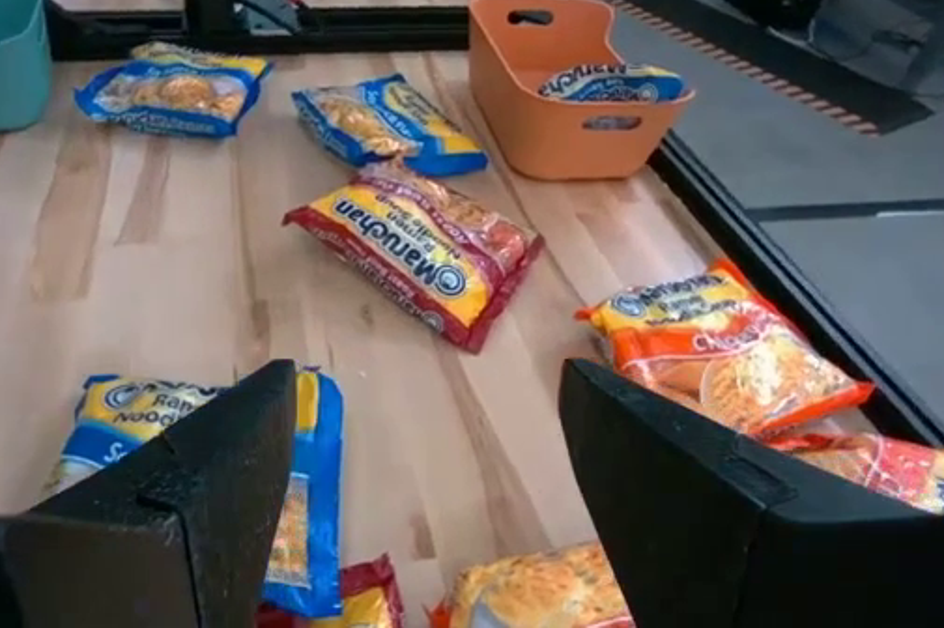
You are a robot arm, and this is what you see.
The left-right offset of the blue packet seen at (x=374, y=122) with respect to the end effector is 0.7 in left.
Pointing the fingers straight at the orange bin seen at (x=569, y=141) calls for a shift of 5.1 in right and 0.0 in up.
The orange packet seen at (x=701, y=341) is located 11.1 in from the end effector's fingertips.
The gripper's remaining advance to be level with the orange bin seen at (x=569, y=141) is 14.8 in.
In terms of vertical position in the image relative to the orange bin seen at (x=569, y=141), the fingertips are further down.
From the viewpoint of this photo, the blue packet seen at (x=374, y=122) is 19.2 in away.
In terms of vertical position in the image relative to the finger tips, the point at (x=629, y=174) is further up.
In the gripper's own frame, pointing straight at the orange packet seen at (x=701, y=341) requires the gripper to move down.
